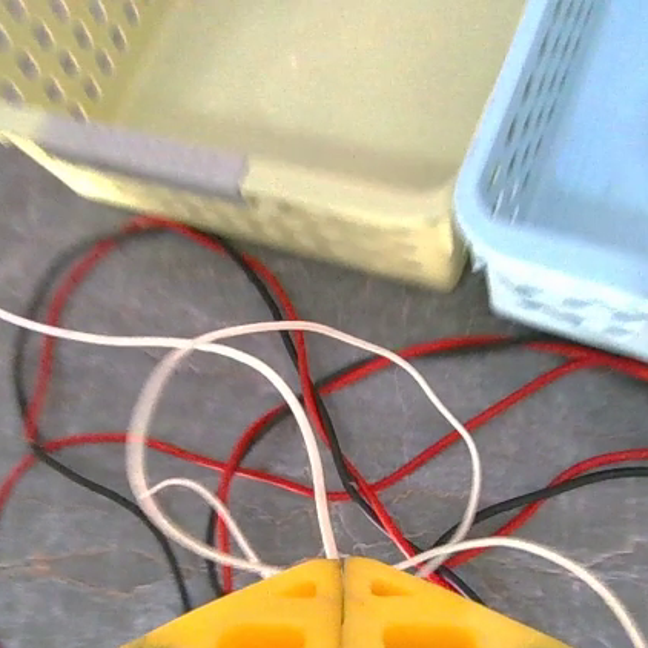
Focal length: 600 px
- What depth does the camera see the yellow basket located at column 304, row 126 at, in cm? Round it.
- 27 cm
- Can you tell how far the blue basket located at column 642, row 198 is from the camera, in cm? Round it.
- 22 cm
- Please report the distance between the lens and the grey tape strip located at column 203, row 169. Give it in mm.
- 178 mm
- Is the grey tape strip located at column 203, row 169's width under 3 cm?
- yes
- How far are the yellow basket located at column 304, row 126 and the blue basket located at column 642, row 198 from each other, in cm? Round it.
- 15 cm
